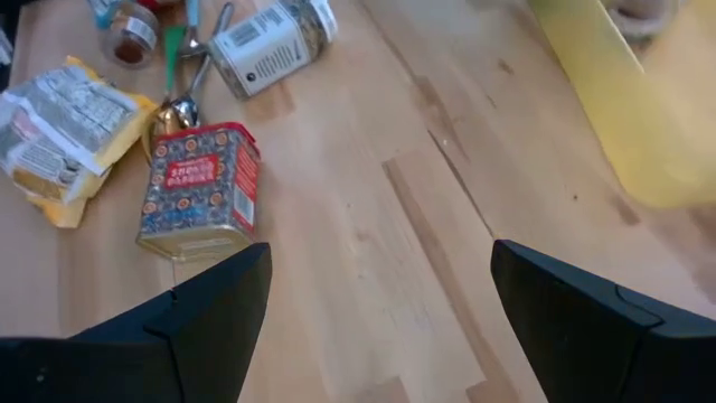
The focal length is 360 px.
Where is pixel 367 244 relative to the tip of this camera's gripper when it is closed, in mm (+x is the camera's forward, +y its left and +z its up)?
(135, 3, -12)

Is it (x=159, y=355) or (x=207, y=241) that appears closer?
(x=159, y=355)

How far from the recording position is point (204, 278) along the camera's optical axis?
0.08m

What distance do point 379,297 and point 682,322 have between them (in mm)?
175

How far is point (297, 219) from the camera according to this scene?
0.855 feet

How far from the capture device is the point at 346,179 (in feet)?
0.89

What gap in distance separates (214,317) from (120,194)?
278 millimetres

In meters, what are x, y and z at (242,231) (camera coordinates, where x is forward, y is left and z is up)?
(0.229, 0.072, -0.020)

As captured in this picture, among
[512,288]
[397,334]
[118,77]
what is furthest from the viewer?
[118,77]

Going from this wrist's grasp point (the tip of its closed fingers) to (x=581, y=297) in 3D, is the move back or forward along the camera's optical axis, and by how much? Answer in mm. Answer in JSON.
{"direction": "back", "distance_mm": 33}

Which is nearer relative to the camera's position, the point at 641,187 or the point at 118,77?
the point at 641,187

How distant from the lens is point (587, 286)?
7.8cm

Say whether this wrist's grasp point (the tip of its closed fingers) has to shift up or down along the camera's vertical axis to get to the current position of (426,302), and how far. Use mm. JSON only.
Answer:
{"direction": "down", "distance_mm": 44}

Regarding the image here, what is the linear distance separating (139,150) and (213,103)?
7.4cm

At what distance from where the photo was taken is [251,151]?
0.27 metres

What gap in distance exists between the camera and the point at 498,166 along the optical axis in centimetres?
25.6

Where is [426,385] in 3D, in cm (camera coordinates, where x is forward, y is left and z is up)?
(20.2, -3.9, -10.3)

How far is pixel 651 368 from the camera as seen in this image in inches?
2.40

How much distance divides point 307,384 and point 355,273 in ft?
0.23

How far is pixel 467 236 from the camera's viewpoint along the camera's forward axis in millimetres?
237

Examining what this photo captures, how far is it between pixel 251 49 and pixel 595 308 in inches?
11.53

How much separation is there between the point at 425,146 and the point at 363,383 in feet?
0.54

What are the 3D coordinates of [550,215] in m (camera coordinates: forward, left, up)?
(0.235, -0.126, -0.010)

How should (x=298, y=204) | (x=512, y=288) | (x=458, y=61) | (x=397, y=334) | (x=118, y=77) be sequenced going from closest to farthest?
1. (x=512, y=288)
2. (x=397, y=334)
3. (x=298, y=204)
4. (x=458, y=61)
5. (x=118, y=77)

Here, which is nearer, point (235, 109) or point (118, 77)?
point (235, 109)

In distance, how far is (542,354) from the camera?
0.300ft

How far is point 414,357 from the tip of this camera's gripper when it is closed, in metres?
0.12
